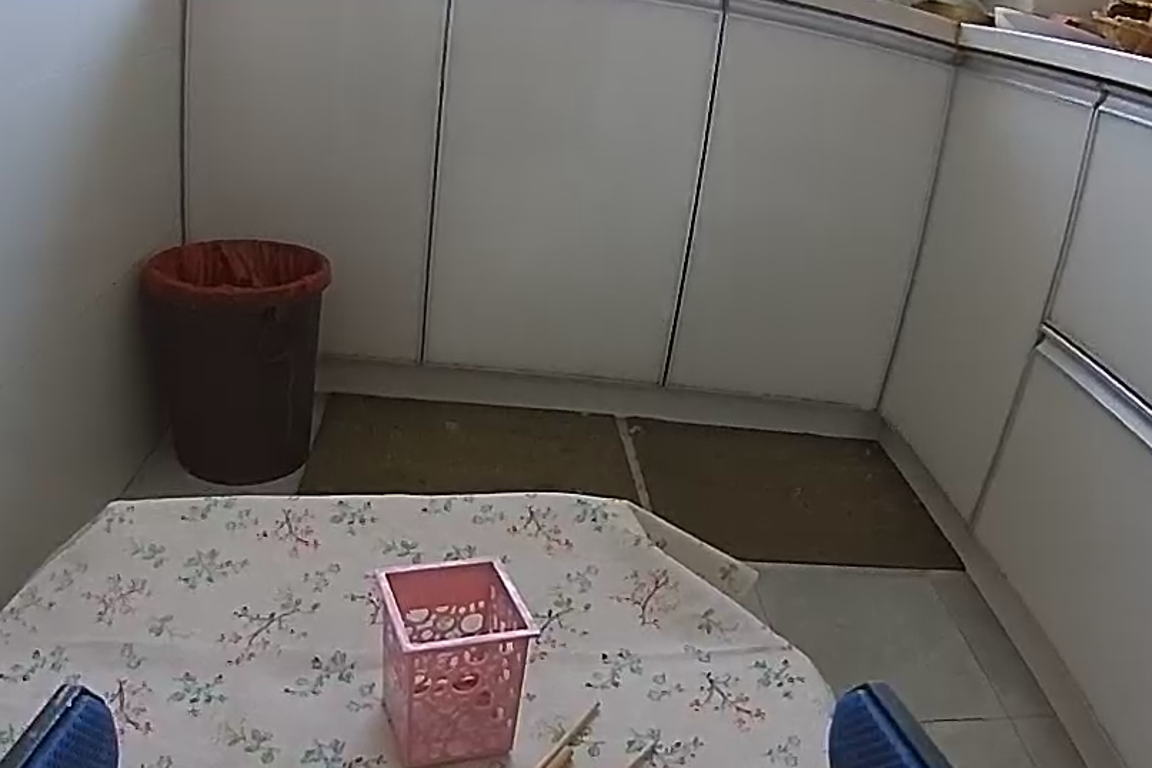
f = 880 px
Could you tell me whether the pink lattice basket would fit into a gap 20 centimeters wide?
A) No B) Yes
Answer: B
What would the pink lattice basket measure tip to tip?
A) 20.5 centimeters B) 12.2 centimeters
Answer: B
